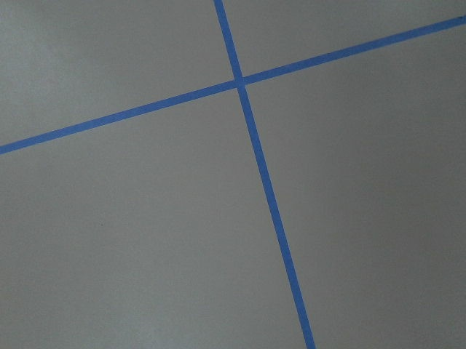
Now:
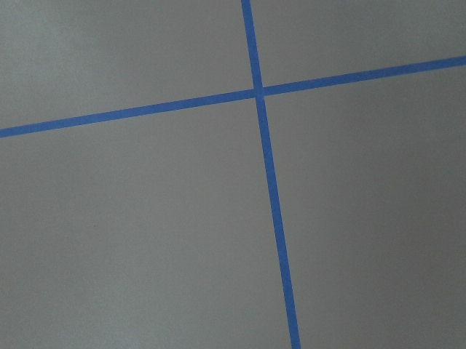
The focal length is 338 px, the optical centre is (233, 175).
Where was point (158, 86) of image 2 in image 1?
[146, 87]
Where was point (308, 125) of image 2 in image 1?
[289, 107]
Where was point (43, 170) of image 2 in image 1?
[47, 178]
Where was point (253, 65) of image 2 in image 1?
[231, 57]
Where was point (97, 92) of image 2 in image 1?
[89, 100]
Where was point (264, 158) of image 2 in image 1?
[252, 143]
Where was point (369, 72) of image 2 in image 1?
[339, 51]
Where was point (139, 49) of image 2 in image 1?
[124, 55]
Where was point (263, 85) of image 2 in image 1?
[243, 75]
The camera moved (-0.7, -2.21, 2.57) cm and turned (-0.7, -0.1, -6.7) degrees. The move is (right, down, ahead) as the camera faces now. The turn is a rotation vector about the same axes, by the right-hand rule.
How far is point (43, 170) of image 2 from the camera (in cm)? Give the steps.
Same point in image 1: (47, 178)
Lens distortion: small
Without the rotation = (47, 178) rotated by (0.7, 0.1, 6.7) degrees = (49, 152)
Parallax in y = 152 - 170 = -18 px
Pixels from centre = 152 - 175 = -23 px
Depth = (focal length · move down - pixels from centre · move ahead) / parallax = (338 · (-2.21) - (-23) · 2.57) / (-18) = (-746.98 - (-59.11)) / (-18) = -687.87 / (-18) = 38.2 cm
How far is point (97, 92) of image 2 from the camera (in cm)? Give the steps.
Same point in image 1: (89, 100)
Lens distortion: small
Without the rotation = (89, 100) rotated by (0.7, 0.1, 6.7) degrees = (99, 79)
Parallax in y = 79 - 92 = -13 px
Pixels from centre = 79 - 175 = -96 px
Depth = (focal length · move down - pixels from centre · move ahead) / parallax = (338 · (-2.21) - (-96) · 2.57) / (-13) = (-746.98 - (-246.72)) / (-13) = -500.26 / (-13) = 38.5 cm
